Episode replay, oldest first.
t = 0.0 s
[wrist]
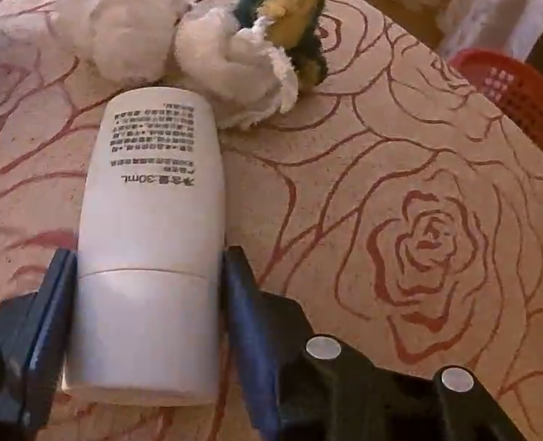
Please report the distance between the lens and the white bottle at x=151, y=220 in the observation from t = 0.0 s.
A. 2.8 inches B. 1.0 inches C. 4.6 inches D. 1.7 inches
C

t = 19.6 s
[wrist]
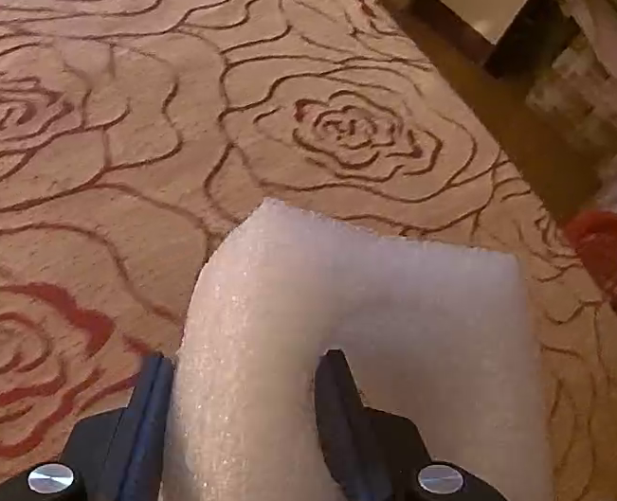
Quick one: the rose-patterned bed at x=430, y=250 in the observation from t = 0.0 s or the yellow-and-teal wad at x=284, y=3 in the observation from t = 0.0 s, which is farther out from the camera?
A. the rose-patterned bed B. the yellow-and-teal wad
A

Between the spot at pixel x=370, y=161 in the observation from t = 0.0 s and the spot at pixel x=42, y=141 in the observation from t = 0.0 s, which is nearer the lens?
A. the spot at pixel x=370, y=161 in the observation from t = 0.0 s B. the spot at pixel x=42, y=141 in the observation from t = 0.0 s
B

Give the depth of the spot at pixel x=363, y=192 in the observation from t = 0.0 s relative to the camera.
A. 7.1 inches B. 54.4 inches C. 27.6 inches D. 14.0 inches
A

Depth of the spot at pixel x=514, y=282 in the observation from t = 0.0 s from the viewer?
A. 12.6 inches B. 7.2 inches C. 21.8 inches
B

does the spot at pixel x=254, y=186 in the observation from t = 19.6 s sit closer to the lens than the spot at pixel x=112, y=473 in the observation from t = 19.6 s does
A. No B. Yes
A

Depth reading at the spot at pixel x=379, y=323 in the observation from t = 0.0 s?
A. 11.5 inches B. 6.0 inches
B

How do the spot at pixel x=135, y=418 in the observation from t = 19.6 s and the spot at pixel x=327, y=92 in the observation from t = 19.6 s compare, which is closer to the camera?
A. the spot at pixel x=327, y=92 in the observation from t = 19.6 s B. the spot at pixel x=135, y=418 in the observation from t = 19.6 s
B

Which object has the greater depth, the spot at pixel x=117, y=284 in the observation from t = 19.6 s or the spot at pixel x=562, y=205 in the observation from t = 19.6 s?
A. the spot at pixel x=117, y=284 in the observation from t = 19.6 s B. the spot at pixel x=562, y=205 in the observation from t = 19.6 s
B

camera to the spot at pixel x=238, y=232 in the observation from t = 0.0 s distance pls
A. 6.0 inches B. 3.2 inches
A

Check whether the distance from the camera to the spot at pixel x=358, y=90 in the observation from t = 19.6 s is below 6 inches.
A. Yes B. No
B

